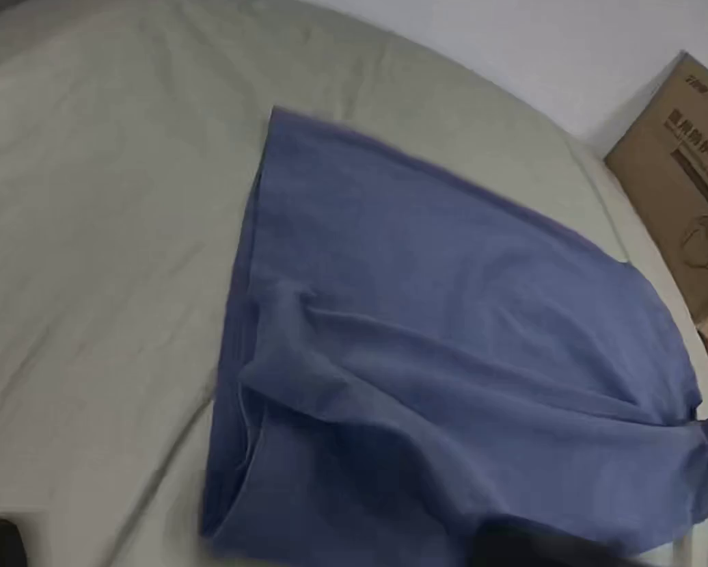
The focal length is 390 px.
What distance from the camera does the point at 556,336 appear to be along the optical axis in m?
0.311

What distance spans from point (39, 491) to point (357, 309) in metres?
0.188

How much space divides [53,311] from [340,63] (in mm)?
503

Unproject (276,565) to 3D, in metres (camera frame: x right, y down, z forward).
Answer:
(-0.025, 0.114, 0.127)

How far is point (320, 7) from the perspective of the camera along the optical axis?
0.771 m

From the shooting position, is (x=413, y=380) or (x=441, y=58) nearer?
(x=413, y=380)

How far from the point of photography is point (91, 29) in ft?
1.179

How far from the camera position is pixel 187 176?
240mm

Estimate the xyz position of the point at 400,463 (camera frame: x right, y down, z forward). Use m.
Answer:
(0.026, 0.085, 0.177)

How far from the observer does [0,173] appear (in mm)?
180

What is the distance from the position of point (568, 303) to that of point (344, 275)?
0.832ft

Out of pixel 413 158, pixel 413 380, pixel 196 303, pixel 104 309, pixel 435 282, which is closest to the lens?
pixel 104 309

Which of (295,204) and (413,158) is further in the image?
(413,158)

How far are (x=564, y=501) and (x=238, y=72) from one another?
472 millimetres

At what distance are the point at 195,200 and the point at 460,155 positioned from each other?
0.330m

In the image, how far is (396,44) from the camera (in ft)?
2.421

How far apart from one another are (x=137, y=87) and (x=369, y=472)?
1.185 ft

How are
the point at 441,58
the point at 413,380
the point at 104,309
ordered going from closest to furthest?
the point at 104,309
the point at 413,380
the point at 441,58

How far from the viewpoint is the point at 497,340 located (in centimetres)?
26.9

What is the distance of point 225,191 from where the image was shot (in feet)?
0.804

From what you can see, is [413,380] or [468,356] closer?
[413,380]

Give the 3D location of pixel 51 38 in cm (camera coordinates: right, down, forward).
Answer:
(-33.7, -32.9, 32.1)

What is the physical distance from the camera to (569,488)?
213 millimetres
